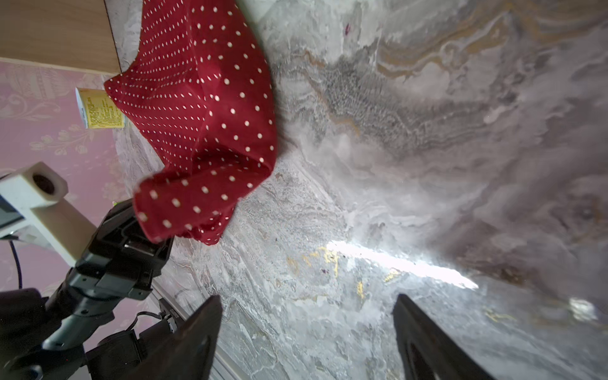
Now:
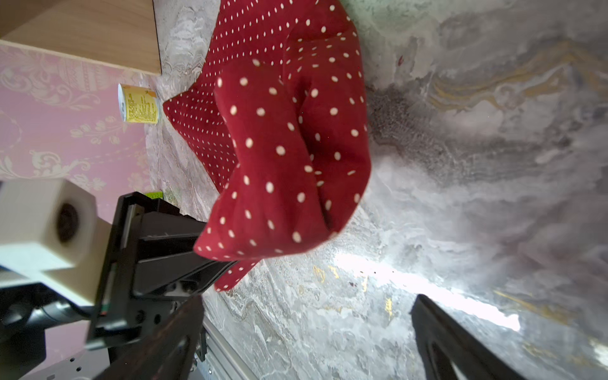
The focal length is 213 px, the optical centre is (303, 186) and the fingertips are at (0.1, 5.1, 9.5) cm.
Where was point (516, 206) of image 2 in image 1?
[469, 171]
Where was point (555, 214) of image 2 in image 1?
[506, 174]
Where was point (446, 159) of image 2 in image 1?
[399, 130]
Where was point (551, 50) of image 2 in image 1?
[490, 0]
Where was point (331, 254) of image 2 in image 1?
[301, 243]
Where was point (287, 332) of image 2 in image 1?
[269, 327]
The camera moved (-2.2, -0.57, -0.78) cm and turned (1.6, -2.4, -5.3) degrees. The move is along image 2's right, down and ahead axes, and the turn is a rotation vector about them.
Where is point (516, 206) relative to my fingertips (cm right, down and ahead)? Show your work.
In image 1: (469, 171)
Lens distortion: small
Without the rotation = (469, 171) rotated by (-1.6, 2.4, 5.3) degrees = (484, 193)
Parallax in x = 484 - 516 = -32 px
Pixels from centre = 484 - 303 = 181 px
Depth = (focal length × move right - pixels from centre × move ahead) / parallax = (213 × (-2.2) - 181 × (-0.78)) / (-32) = (-468.6 - (-141.18)) / (-32) = -327.42 / (-32) = 10.2 cm
Right of the camera = (x - centre x) × depth / focal length = (516 - 303) × 10.2 / 213 = 10.2 cm
Down from the camera = (y - centre y) × depth / focal length = (206 - 186) × 10.2 / 213 = 1.0 cm
From the fingertips = (right, down, depth) - fingertips = (10.2, 1.0, 10.2) - (0.1, 5.1, 9.5) = (10.1, -4.1, 0.7) cm
Between the fingers? no
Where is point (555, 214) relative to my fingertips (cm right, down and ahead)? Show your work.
In image 1: (506, 174)
Lens distortion: small
Without the rotation = (506, 174) rotated by (-1.6, 2.4, 5.3) degrees = (524, 200)
Parallax in x = 524 - 555 = -31 px
Pixels from centre = 524 - 303 = 221 px
Depth = (focal length × move right - pixels from centre × move ahead) / parallax = (213 × (-2.2) - 221 × (-0.78)) / (-31) = (-468.6 - (-172.38)) / (-31) = -296.22 / (-31) = 9.6 cm
Right of the camera = (x - centre x) × depth / focal length = (555 - 303) × 9.6 / 213 = 11.4 cm
Down from the camera = (y - centre y) × depth / focal length = (214 - 186) × 9.6 / 213 = 1.3 cm
From the fingertips = (right, down, depth) - fingertips = (11.4, 1.3, 9.6) - (0.1, 5.1, 9.5) = (11.3, -3.8, 0.1) cm
Between the fingers? no
